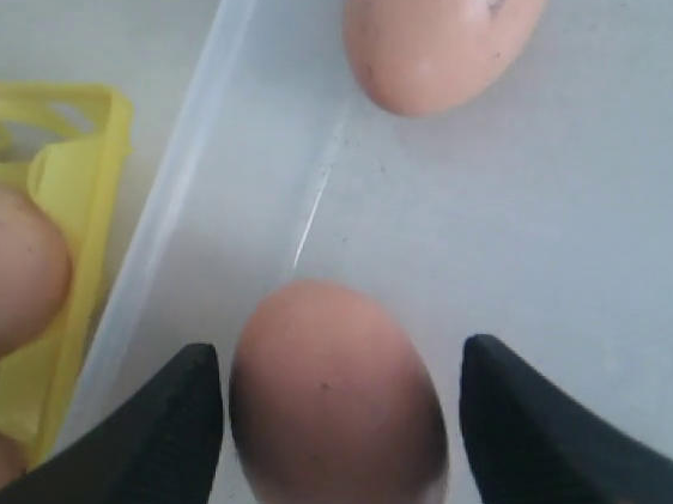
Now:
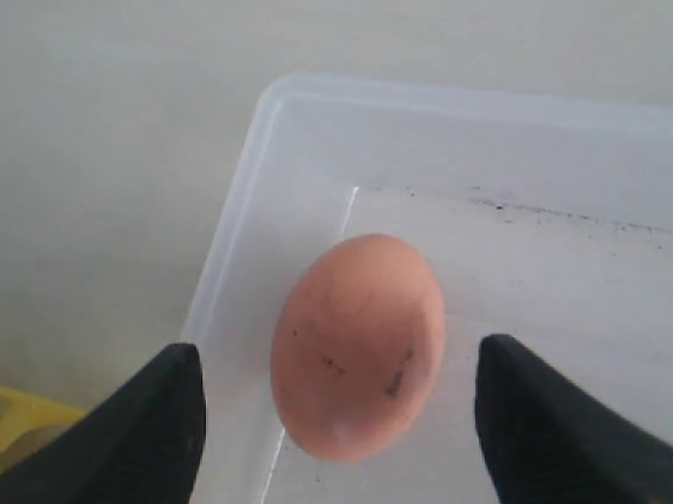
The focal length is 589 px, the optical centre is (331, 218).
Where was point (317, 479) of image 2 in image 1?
[294, 164]
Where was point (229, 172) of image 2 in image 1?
out of view
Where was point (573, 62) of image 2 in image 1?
out of view
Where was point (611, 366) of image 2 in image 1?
[597, 5]
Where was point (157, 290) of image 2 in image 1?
[116, 15]
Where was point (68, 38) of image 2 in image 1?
out of view
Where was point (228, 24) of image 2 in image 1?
out of view
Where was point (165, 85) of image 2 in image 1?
out of view
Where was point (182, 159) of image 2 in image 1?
out of view
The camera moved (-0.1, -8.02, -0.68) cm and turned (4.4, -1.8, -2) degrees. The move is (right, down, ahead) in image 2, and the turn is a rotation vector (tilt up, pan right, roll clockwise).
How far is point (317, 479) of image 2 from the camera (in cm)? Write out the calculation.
In image 1: (294, 164)
Lens distortion: small
Without the rotation = (294, 164) rotated by (-4.4, 1.8, 2) degrees = (314, 208)
Shift in y = 208 - 479 = -271 px
Pixels from centre = 208 - 218 = -10 px
Depth = (focal length · move down - pixels from centre · move ahead) / shift = (589 · (-8.02) - (-10) · (-0.68)) / (-271) = (-4723.78 - 6.8) / (-271) = -4730.58 / (-271) = 17.5 cm
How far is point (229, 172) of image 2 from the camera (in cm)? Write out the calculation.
In image 1: out of view, so can't triangulate
Estimated depth ≈ 21.6 cm
